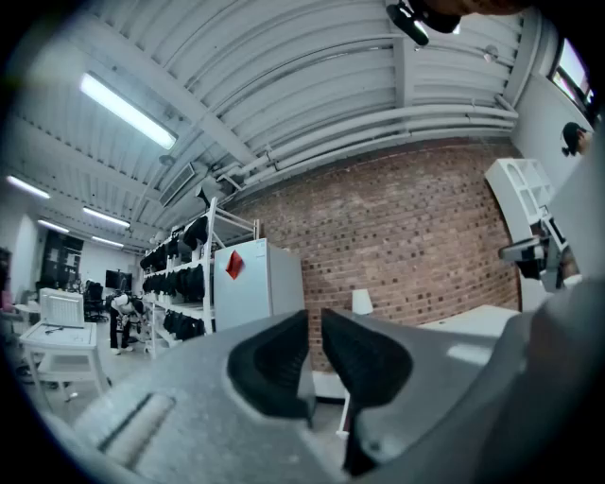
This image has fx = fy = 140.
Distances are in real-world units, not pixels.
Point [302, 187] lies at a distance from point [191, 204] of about 186 centimeters.
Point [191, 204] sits 192 centimeters from the camera.
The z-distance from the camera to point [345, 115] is 127 centimeters.
